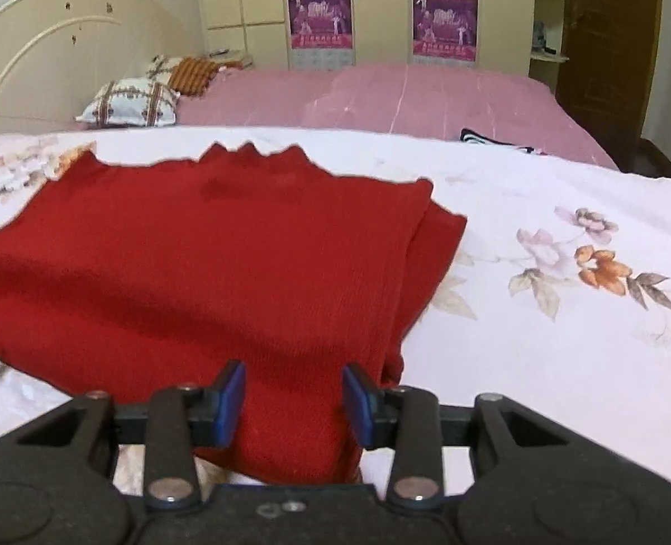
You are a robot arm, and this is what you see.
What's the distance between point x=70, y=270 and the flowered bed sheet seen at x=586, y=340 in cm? ~33 centimetres
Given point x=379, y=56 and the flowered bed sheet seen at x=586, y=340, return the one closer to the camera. the flowered bed sheet seen at x=586, y=340
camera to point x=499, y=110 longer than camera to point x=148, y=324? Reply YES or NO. YES
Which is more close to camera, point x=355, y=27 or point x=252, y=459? point x=252, y=459
